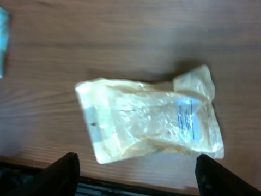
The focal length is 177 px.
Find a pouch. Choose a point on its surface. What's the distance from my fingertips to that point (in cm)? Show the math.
Where the fingertips would meet: at (138, 162), depth ≈ 9.5 cm
Pouch: at (151, 128), depth ≈ 28.2 cm
Forward = object depth − fingertip depth = 28.2 − 9.5 = 18.7 cm
Right of the fingertips ≈ 2.1 cm
Down from the fingertips ≈ 1.4 cm
Total distance = √(forward² + right² + down²) = √(18.7² + 2.1² + 1.4²) = 18.9 cm
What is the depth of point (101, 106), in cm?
29.9
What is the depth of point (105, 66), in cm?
31.0
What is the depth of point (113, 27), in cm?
28.5
